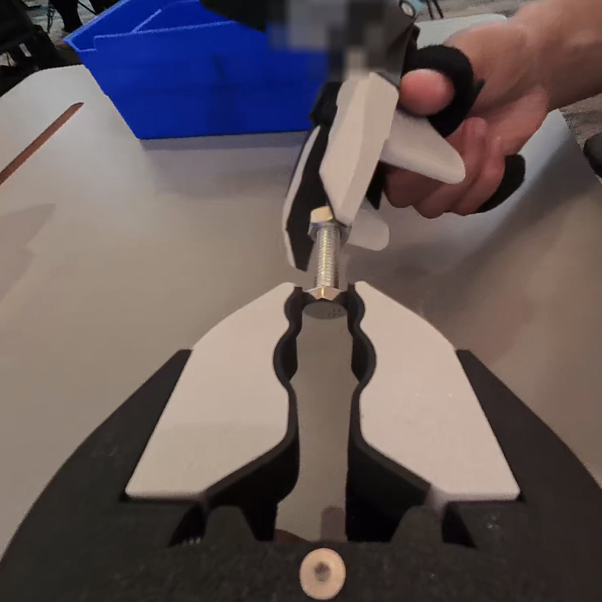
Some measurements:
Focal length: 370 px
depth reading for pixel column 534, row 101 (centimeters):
21.6
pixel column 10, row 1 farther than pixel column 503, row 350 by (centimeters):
208.7
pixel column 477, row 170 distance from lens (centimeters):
19.9
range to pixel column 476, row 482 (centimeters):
6.1
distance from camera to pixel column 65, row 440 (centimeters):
22.2
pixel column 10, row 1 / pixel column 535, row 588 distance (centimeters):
324.8
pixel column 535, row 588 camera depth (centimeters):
4.4
